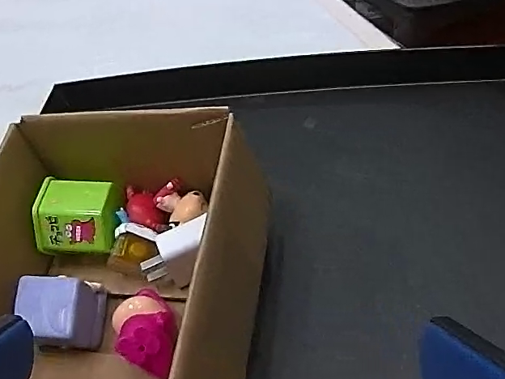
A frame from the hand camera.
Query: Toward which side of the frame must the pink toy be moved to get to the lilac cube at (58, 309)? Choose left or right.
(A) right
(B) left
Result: B
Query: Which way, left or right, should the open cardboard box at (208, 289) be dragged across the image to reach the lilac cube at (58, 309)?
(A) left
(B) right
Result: A
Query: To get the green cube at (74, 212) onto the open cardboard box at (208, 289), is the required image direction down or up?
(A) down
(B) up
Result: A
